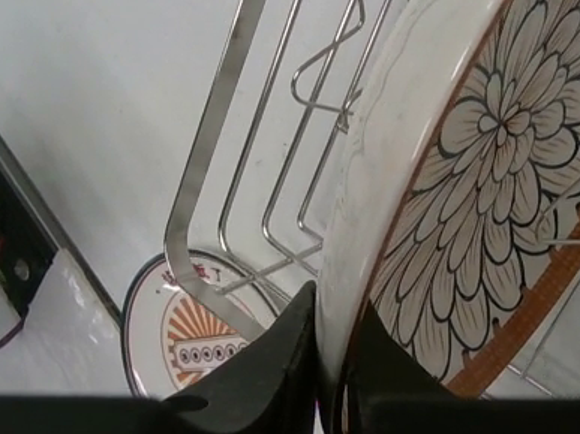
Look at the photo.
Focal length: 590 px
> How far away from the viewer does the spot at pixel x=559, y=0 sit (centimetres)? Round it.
Approximately 16 cm
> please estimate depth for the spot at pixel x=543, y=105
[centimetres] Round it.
Approximately 18 cm
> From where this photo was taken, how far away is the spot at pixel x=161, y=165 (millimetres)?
Approximately 459 mm
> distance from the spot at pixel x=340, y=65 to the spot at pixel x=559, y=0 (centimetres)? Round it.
Approximately 20 cm
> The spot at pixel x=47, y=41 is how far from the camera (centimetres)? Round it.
Approximately 52 cm
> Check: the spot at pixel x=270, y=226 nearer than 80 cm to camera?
Yes
